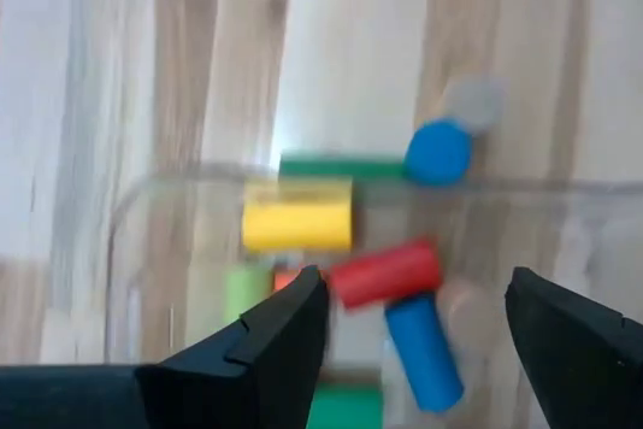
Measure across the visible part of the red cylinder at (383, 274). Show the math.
Physical size ≈ 3.0 cm
Endpoints: (377, 251), (390, 301)
Apparent size = sqrt((390 - 377)^2 + (301 - 251)^2) = 52 px
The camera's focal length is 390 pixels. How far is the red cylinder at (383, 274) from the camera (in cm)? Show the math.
Depth = focal length * physical size / apparent size = 390 * 3.0 / 52 = 22.5 cm
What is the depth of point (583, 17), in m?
0.248
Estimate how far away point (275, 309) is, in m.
0.078
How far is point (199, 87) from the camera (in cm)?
24.2
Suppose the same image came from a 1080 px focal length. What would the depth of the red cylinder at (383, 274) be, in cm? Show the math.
Depth = focal length * physical size / apparent size = 1080 * 3.0 / 52 = 62.3 cm
